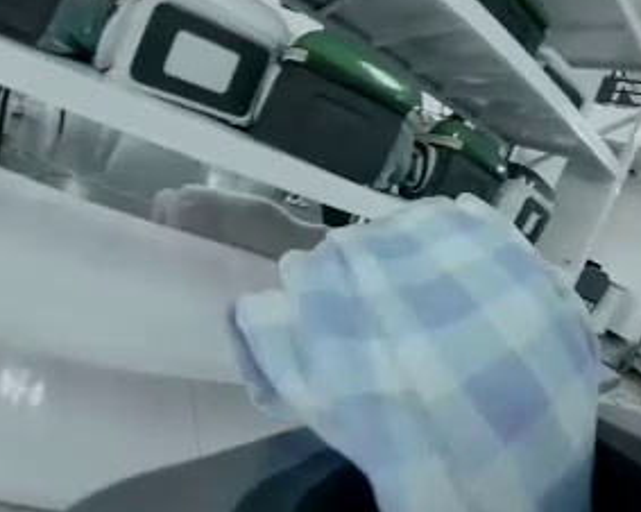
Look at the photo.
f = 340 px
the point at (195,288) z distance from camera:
904 mm
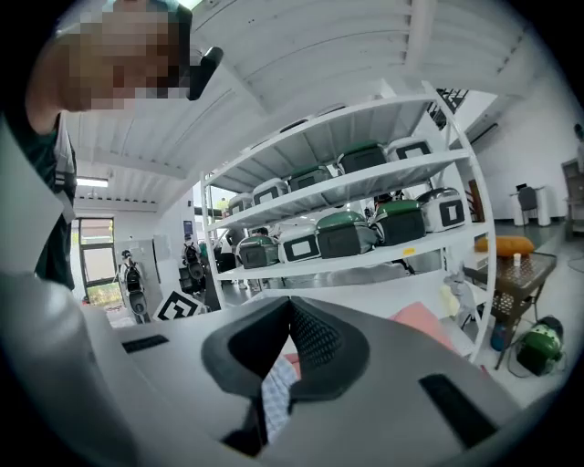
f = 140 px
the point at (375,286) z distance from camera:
1068 mm
